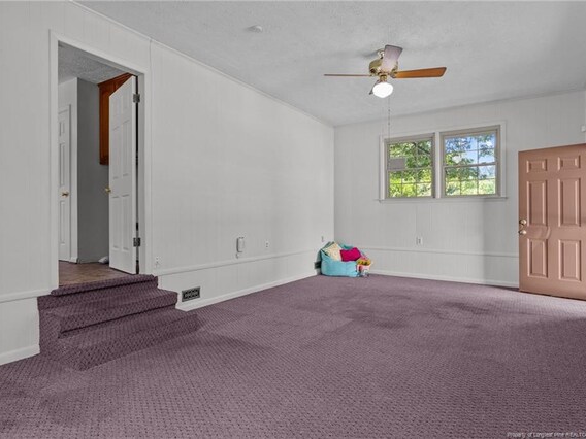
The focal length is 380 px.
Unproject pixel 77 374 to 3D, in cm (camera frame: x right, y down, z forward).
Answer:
(-143, 103, 250)

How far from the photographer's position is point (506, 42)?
382 cm

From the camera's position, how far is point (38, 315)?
113 inches

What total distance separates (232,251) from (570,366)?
3.52 metres

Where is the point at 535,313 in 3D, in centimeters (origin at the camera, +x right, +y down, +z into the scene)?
(261, 101, 410)

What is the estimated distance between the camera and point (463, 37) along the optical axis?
3713 millimetres

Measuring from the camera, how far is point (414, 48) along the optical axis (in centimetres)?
395

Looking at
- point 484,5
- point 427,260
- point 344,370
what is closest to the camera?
point 344,370

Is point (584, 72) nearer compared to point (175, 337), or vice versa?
point (175, 337)

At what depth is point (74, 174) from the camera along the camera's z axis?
5158mm

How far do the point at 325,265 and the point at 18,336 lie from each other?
4650 millimetres

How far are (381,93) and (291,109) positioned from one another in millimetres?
2502

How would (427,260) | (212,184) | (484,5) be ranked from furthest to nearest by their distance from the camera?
(427,260), (212,184), (484,5)

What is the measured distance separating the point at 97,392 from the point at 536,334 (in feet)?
11.5

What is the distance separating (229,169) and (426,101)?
10.5 ft

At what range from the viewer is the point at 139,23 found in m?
3.45

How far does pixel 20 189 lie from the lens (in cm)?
279

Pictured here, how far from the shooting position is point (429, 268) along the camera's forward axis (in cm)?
635

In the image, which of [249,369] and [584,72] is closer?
[249,369]

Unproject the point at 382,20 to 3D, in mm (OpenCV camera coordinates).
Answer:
(790, -1769, 3363)

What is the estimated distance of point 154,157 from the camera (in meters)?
3.82

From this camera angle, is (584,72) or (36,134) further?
(584,72)

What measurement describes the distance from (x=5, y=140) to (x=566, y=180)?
19.6 ft
